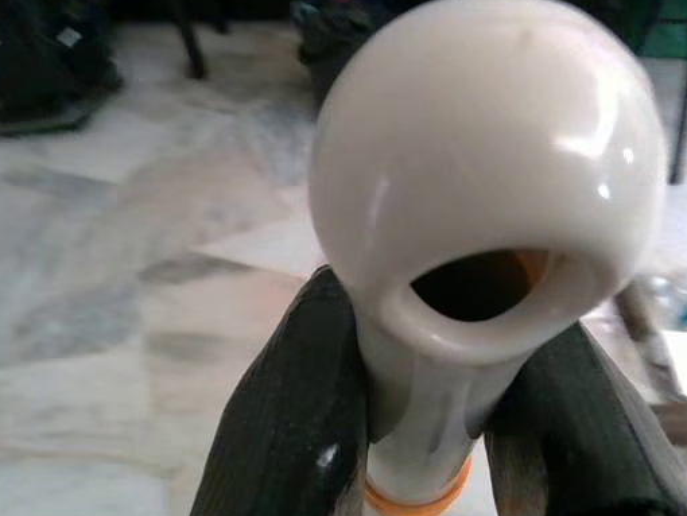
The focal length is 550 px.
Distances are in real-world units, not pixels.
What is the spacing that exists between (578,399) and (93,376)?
3.139ft

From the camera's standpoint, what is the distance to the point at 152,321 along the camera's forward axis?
95.4cm

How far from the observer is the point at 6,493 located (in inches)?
33.02

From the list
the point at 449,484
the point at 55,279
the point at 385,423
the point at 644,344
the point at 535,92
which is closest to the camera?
the point at 535,92

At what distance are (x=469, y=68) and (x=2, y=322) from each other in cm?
111.0

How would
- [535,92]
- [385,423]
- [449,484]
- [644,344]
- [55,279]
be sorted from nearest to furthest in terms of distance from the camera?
[535,92] < [385,423] < [449,484] < [644,344] < [55,279]

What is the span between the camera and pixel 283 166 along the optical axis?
1194mm

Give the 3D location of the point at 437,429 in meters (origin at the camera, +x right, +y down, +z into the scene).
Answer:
(0.013, 0.023, 0.073)

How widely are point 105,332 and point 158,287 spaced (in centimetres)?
11.1

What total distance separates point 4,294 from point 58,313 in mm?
121

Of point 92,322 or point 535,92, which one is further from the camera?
point 92,322

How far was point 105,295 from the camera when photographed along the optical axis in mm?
997

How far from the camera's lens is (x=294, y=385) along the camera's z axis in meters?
0.065

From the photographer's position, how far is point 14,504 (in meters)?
0.831

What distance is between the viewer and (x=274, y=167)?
1196 mm

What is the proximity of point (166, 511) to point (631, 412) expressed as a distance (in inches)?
33.83

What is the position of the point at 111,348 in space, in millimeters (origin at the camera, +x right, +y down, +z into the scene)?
(-378, 147, 931)

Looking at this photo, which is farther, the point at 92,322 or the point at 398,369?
the point at 92,322

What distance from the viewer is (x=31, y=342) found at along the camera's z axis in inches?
37.46

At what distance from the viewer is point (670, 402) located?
77.2cm

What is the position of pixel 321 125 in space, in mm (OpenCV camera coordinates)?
(-2, -15, 63)

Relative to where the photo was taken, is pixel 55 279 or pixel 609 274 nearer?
pixel 609 274

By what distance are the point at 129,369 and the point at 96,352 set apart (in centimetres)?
7.1
